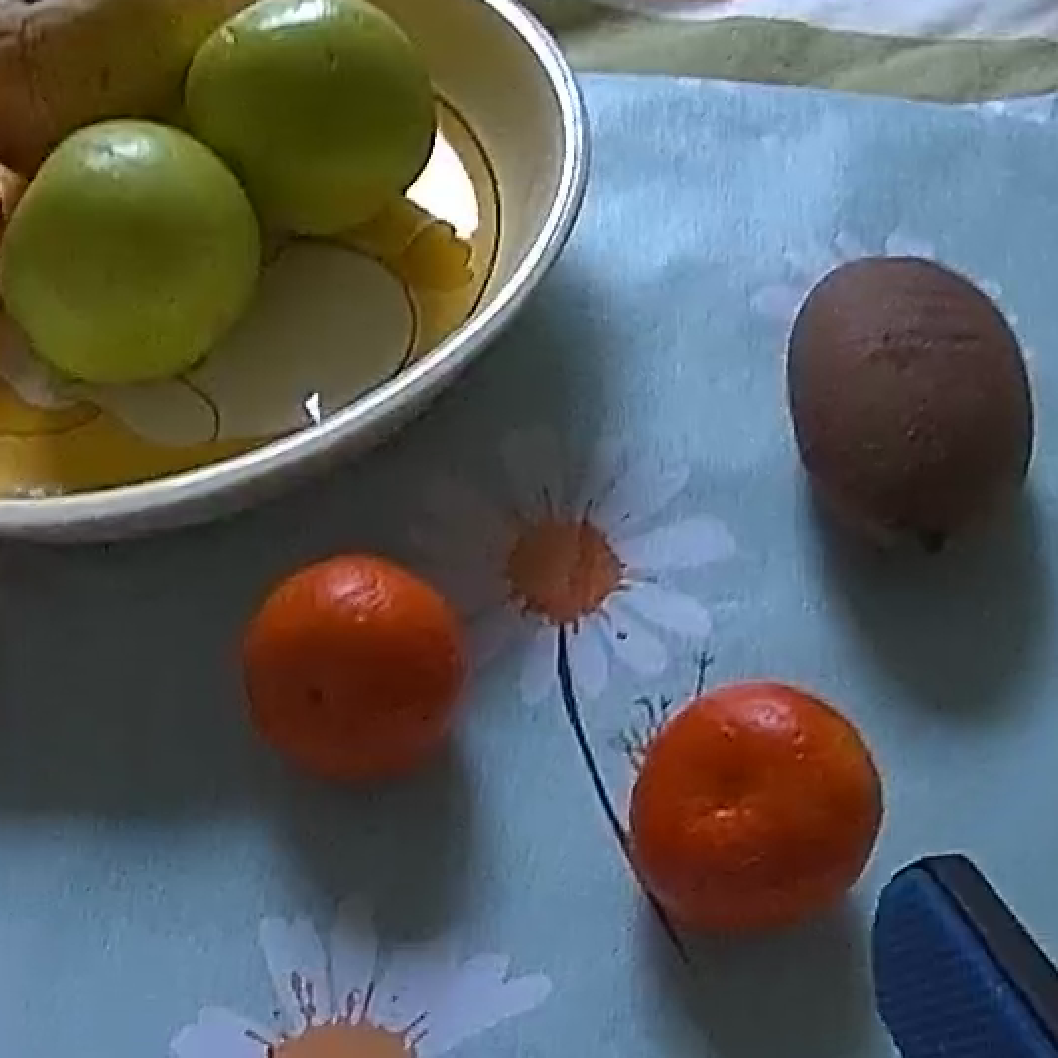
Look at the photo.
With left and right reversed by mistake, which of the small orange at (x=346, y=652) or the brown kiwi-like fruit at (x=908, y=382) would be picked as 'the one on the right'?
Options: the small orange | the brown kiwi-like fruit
the small orange
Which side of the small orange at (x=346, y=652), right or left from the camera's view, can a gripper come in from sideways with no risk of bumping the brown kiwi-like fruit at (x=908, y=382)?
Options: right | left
left
